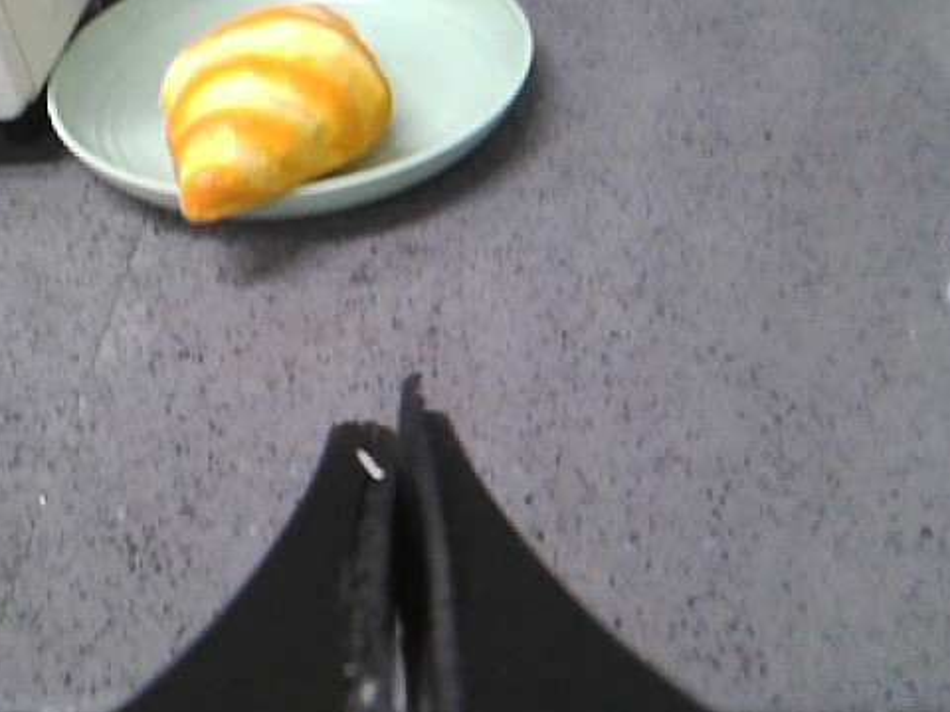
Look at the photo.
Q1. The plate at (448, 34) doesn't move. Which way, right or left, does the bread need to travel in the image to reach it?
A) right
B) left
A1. A)

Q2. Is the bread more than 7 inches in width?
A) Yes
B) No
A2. B)

